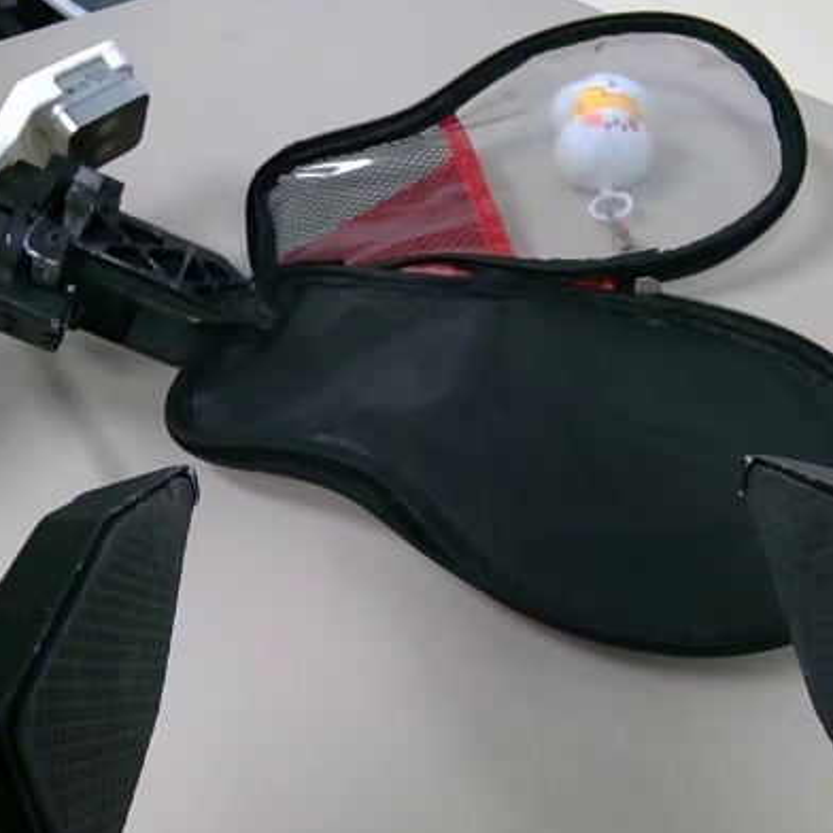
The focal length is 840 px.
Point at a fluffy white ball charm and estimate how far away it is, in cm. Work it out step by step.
Position in the image: (606, 145)
Edge pixels: (555, 153), (652, 143)
Apparent size = √((652 - 555)² + (153 - 143)²) = 98 px
True size ≈ 4.9 cm
Distance = focal length · true size / apparent size = 840 · 4.9 / 98 = 42.0 cm
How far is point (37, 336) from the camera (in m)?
0.33
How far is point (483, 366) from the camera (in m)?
0.34
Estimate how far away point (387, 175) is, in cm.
44.2
